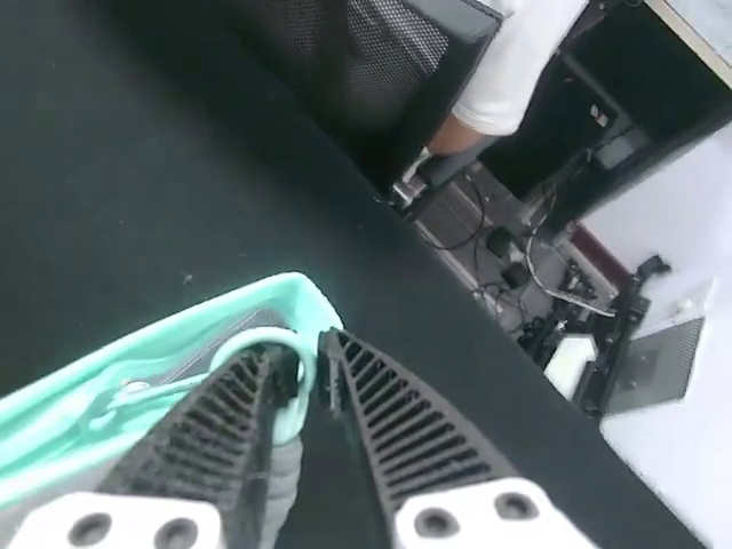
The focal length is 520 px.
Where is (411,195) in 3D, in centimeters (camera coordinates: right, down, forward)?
(7.5, -10.4, 74.8)

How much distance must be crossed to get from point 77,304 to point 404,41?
38.0 centimetres

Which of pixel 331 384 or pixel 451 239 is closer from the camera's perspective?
pixel 331 384

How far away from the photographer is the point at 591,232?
76.45 inches

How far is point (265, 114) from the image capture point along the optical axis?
48.5cm

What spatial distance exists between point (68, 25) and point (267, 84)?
17.2cm

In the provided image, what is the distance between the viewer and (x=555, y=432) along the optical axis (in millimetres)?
435

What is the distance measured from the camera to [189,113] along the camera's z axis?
44.8 cm

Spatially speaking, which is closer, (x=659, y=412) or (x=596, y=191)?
(x=659, y=412)

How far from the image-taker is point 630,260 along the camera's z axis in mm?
1891

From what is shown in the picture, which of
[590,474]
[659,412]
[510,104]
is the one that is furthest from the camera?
[659,412]

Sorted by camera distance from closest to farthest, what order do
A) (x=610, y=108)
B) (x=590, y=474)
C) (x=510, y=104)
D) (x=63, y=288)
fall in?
(x=63, y=288), (x=590, y=474), (x=510, y=104), (x=610, y=108)

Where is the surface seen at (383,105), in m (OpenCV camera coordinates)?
(0.028, -0.185, 0.596)

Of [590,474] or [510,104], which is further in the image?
[510,104]

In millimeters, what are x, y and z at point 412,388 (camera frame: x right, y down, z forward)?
(11, 24, 103)

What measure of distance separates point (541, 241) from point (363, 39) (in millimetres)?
1456

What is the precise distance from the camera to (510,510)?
0.081 m

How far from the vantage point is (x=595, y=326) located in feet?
5.511

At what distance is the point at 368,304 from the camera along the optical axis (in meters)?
0.424

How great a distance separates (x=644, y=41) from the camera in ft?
4.726

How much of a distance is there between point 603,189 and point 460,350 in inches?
62.54

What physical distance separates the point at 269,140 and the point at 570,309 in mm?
1462

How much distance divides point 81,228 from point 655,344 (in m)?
1.540
